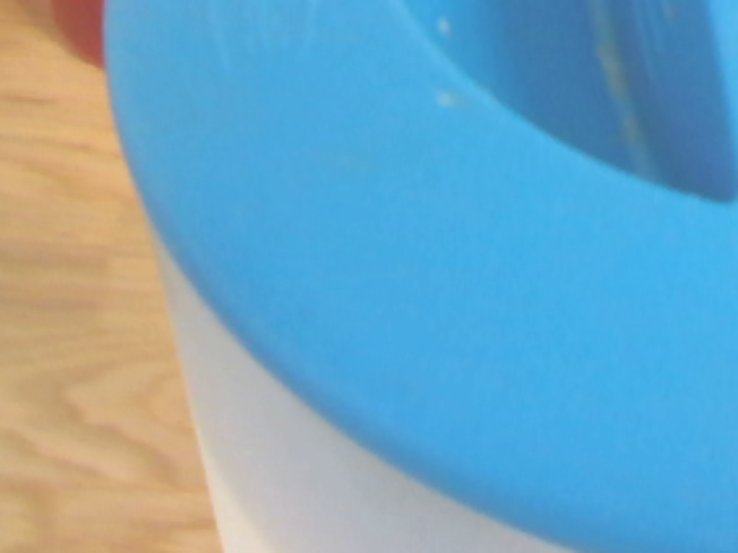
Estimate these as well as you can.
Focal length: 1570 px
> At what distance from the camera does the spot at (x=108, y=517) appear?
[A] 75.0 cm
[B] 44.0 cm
B
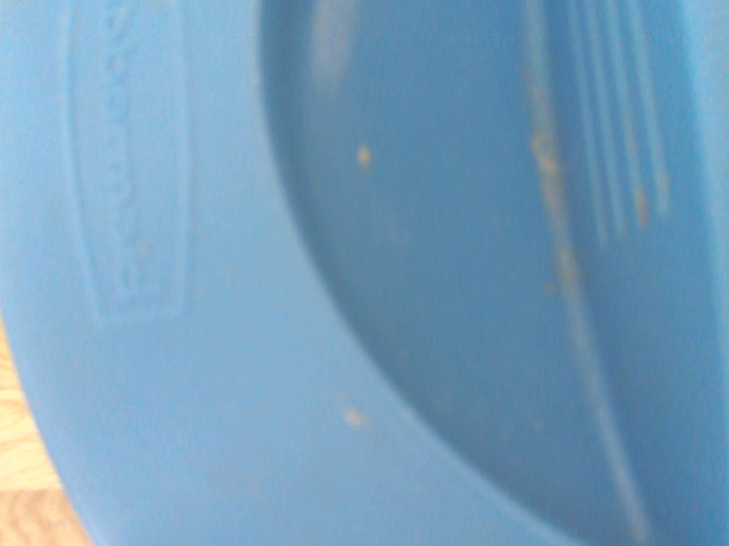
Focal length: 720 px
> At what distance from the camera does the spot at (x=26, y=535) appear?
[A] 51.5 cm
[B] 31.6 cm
B
